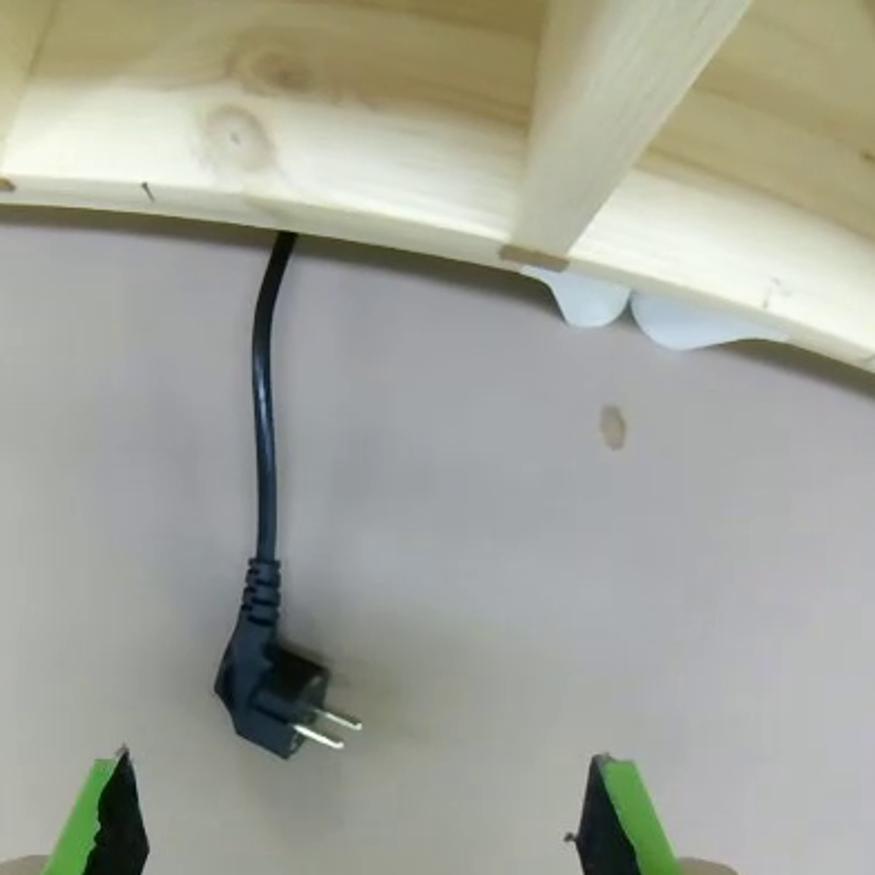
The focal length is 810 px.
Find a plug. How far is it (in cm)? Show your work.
Position in the image: (273, 684)
Edges: (216, 693), (298, 652)
Size in pixels = sqrt((298 - 216)^2 + (693 - 652)^2) = 92 px
True size ≈ 3.2 cm
Depth = focal length * true size / size in pixels = 810 * 3.2 / 92 = 28.2 cm
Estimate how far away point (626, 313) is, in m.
0.291
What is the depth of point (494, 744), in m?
0.298
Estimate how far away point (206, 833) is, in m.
0.304
